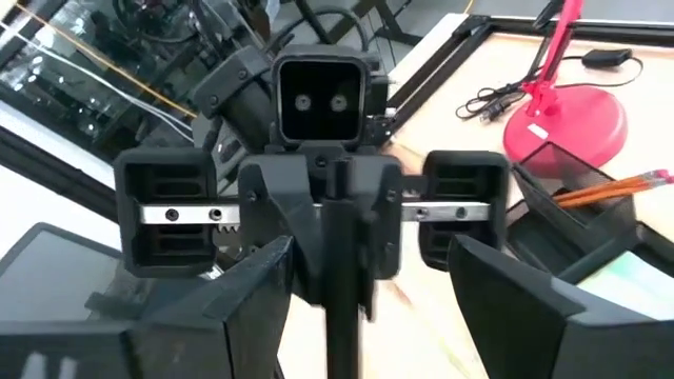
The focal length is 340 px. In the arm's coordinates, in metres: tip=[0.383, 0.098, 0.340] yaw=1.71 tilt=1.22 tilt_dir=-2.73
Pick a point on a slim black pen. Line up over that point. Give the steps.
Slim black pen: at (337, 242)
Going straight down, the gripper lands at: (375, 247)
Gap right in the picture ≈ -0.009 m
Gap up in the picture ≈ 0.001 m
Picture right, in the arm's axes = (cos(yaw), sin(yaw)) = (cos(1.71), sin(1.71)) = (-0.139, 0.990)
Picture up, in the arm's axes = (-sin(yaw), cos(yaw)) = (-0.990, -0.139)
Move = gap right × picture right + gap up × picture up = -0.009 × (-0.139, 0.990) + 0.001 × (-0.990, -0.139) = (0.000, -0.009) m
New position = tip + move = (0.383, 0.098) + (0.000, -0.009) = (0.383, 0.089) m
Length of the move = √(0.000² + (-0.009)²) = 0.009 m
Already lined up (within 0.02 m)? 0.009 < 0.02, so yes
